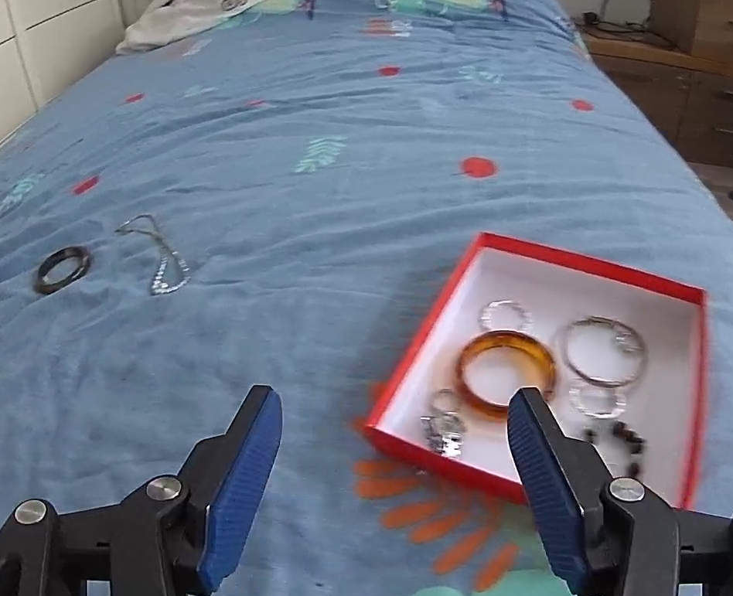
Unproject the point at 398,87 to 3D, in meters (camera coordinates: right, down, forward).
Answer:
(0.051, -0.353, 0.747)

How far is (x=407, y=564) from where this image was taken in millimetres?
248

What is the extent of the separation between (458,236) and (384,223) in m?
0.07

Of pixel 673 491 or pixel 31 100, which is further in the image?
pixel 31 100

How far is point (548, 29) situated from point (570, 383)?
1146 millimetres

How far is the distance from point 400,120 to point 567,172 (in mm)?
253

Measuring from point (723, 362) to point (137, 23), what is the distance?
1.78 meters

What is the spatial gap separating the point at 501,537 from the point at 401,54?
90.6 centimetres

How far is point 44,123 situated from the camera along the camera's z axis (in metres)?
0.89

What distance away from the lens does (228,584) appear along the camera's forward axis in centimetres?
24.5

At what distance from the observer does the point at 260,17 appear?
47.85 inches

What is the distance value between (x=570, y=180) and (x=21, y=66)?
171.3 cm

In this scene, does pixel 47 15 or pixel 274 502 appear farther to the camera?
pixel 47 15

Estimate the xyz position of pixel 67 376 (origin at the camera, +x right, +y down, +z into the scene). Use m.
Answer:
(-0.269, 0.073, 0.365)

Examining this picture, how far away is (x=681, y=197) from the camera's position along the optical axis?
0.48 meters

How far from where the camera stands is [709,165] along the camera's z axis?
1.44 metres

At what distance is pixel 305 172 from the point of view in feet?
1.82

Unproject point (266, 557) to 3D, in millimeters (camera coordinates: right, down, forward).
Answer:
(-62, 158, 255)

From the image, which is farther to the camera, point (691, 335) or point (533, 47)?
point (533, 47)

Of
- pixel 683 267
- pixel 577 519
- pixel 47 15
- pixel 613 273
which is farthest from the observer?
pixel 47 15

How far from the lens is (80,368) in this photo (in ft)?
1.22

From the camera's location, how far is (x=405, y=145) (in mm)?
593

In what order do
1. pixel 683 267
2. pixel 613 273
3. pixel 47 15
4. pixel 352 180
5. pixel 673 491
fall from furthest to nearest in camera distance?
pixel 47 15 > pixel 352 180 > pixel 683 267 > pixel 613 273 > pixel 673 491
